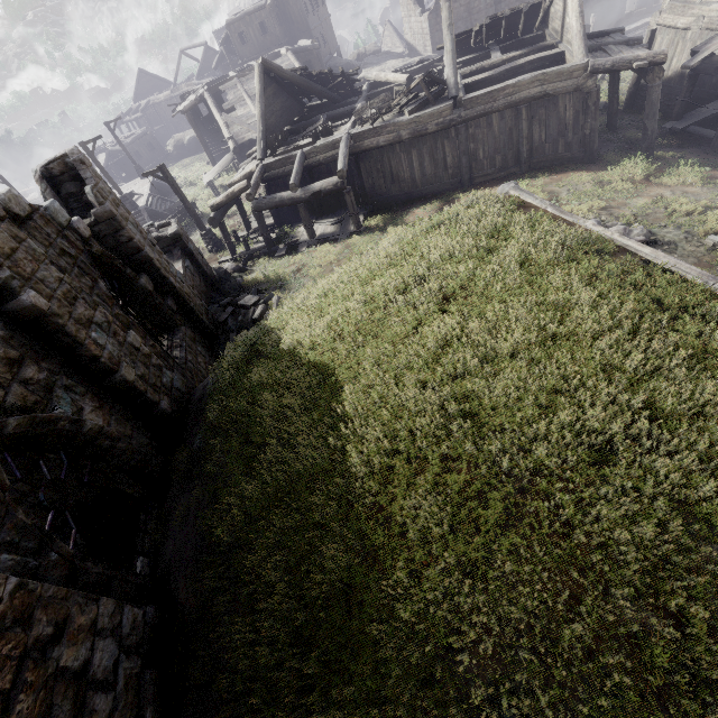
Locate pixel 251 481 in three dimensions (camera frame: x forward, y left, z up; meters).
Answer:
(4.24, 1.27, -1.45)

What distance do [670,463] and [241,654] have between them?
3.96 metres

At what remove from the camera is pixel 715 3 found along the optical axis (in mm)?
14961

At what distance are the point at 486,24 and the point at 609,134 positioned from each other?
7.95 m

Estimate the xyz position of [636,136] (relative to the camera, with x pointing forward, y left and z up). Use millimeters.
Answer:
(16297, -12605, 10109)

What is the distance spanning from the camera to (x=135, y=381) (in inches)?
246

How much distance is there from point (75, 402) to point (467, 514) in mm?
5501

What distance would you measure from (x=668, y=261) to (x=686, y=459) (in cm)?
318

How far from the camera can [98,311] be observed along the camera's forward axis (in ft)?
20.5

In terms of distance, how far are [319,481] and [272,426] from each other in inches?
45.4

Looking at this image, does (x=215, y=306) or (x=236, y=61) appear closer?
(x=215, y=306)

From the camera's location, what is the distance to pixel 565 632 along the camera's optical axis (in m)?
2.36

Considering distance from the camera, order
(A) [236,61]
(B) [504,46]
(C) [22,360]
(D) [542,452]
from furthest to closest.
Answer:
(A) [236,61] > (B) [504,46] > (C) [22,360] > (D) [542,452]

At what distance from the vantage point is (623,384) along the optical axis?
10.7 ft

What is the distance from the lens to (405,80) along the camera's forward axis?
18.7 metres

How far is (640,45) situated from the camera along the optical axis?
13.6 meters

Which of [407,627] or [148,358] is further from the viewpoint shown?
[148,358]

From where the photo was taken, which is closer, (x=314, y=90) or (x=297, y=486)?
(x=297, y=486)

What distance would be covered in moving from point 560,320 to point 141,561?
6.96 meters

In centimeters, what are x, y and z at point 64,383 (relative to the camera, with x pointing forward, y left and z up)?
(517, 424, -35)

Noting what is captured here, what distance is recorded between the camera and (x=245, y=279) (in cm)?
1644

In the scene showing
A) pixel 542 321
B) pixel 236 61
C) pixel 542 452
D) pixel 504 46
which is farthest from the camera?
pixel 236 61

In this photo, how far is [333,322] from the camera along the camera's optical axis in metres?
5.36
